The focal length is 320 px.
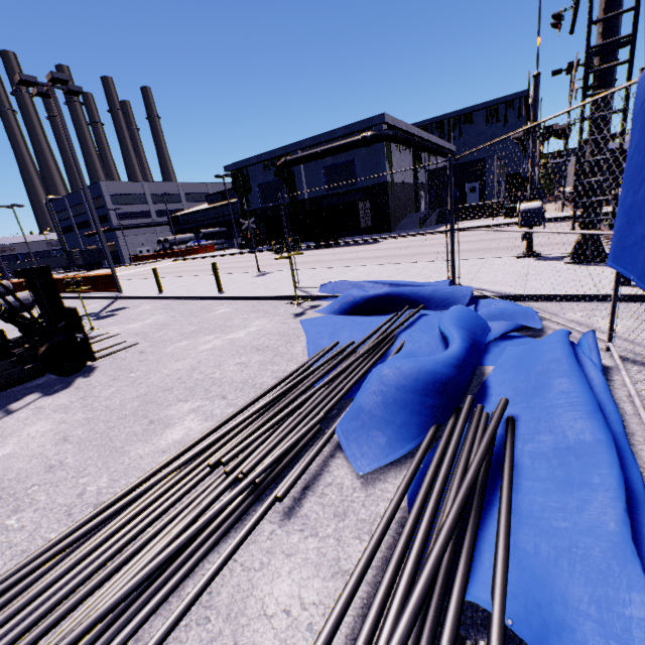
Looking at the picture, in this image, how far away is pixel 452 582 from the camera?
6.03 feet

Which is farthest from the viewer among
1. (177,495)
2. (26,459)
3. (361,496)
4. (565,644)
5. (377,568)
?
(26,459)

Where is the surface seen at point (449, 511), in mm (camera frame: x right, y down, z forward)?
(836, 1239, 2115)

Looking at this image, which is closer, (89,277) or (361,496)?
(361,496)

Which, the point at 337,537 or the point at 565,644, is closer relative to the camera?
the point at 565,644

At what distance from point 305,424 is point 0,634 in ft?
8.25

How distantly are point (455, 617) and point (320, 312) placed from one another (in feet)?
22.2

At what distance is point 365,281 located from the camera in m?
9.32

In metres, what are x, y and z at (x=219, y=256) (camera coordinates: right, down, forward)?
(-13.22, -8.45, 41.28)

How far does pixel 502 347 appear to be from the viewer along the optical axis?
190 inches

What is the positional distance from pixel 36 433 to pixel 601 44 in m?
13.1

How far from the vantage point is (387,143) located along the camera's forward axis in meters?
31.2

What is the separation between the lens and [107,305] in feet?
48.9

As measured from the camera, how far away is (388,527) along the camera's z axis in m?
2.22

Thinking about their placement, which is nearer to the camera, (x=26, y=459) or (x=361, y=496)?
(x=361, y=496)

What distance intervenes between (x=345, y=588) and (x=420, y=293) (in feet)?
19.4

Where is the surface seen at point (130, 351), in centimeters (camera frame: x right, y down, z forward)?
(-453, 68, 761)

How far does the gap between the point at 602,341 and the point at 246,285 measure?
38.2 ft

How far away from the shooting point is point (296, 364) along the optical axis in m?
5.48

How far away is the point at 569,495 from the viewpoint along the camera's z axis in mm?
2227

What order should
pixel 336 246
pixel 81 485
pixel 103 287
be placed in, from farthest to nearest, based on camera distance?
pixel 336 246
pixel 103 287
pixel 81 485

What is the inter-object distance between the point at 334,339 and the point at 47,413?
15.8 feet

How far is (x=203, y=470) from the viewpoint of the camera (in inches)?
127
